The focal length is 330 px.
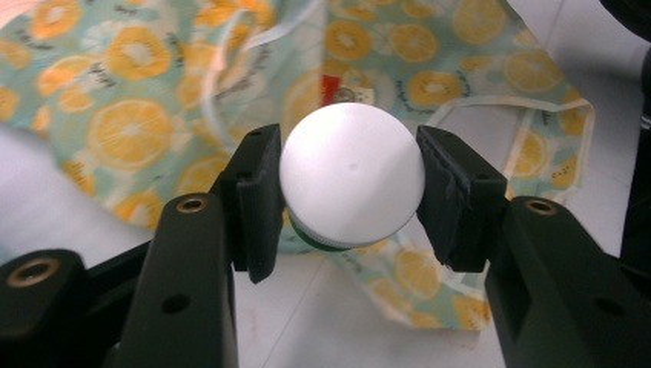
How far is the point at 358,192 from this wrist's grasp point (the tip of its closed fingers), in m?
0.026

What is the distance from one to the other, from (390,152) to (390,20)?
0.949 ft

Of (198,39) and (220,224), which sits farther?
(198,39)

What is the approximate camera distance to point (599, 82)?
1.068ft

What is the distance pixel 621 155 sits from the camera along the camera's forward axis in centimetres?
29.6

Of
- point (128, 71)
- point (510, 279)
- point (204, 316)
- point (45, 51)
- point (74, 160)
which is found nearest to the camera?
point (204, 316)

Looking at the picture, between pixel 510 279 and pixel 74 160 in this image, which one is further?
pixel 74 160

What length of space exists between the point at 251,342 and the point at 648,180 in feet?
1.164

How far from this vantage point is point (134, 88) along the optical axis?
0.235m

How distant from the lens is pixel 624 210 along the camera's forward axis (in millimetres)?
276

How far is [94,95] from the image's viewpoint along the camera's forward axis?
0.224 meters

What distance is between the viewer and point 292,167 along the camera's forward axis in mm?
85

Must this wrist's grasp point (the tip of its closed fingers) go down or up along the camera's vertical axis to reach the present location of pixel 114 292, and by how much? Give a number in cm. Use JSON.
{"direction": "down", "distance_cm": 2.5}

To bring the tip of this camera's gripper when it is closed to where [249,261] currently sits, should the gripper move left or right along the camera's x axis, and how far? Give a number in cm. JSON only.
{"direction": "left", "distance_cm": 2.2}

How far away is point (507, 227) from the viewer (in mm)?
67

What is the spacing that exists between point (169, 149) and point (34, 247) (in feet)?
0.362

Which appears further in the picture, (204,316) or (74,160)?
(74,160)

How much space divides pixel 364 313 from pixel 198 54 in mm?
234

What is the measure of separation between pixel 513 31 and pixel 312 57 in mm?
237

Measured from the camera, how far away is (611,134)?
0.304m

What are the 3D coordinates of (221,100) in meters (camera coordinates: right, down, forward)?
(-0.053, -0.043, 0.170)

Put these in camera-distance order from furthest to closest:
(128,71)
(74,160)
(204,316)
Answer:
(128,71) → (74,160) → (204,316)

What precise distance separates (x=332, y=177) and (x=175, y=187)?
0.139 meters

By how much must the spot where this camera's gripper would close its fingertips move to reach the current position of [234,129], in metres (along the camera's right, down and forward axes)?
(-0.052, -0.024, 0.065)

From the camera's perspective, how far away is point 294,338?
21.3 cm

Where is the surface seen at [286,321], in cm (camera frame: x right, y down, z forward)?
(-2.6, 8.9, 21.7)

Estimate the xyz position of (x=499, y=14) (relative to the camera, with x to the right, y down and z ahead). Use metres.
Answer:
(0.161, -0.157, 0.306)
